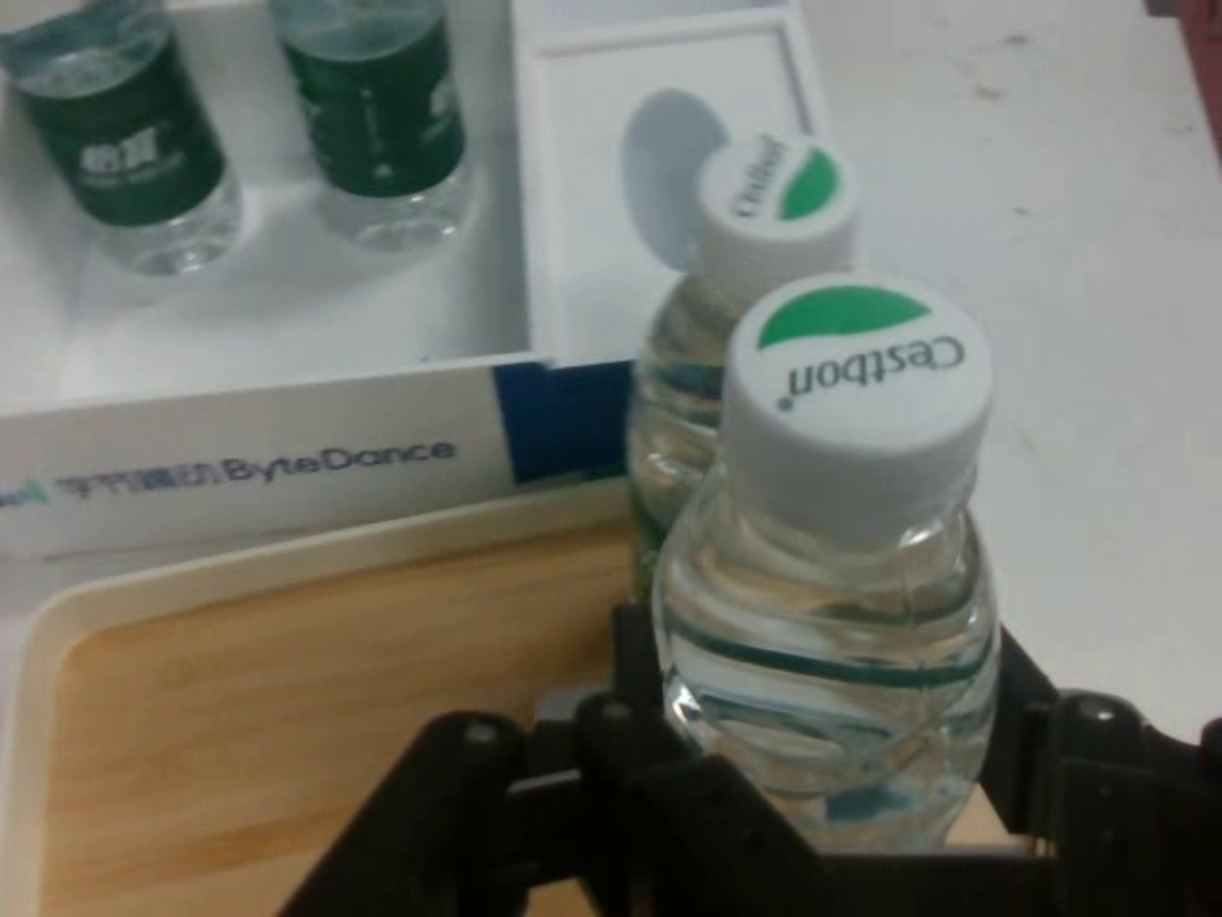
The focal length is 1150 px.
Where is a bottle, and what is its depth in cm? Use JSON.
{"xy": [100, 77], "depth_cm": 39.8}
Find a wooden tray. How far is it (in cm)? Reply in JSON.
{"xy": [210, 711], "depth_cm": 36.9}
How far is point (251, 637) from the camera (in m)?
0.383
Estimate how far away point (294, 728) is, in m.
0.364
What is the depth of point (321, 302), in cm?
46.6
